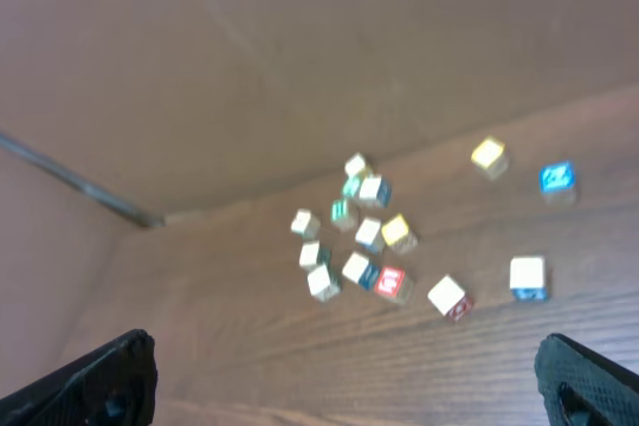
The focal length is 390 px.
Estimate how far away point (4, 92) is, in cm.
68.5
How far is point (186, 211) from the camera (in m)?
0.94
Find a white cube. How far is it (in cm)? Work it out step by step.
Pixel: (370, 238)
Edges: (366, 248), (379, 220)
Size in the image = sqrt((379 - 366)**2 + (248 - 220)**2) = 31 px
Physical size ~ 4.0 cm
Distance = focal length * physical size / size in the image = 390 * 4.0 / 31 = 50.3 cm
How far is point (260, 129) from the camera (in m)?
0.62
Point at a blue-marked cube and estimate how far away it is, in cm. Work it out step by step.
Pixel: (556, 175)
Edges: (557, 163), (557, 202)
Size in the image = 202 - 163 = 39 px
Physical size ~ 4.2 cm
Distance = focal length * physical size / size in the image = 390 * 4.2 / 39 = 42.0 cm
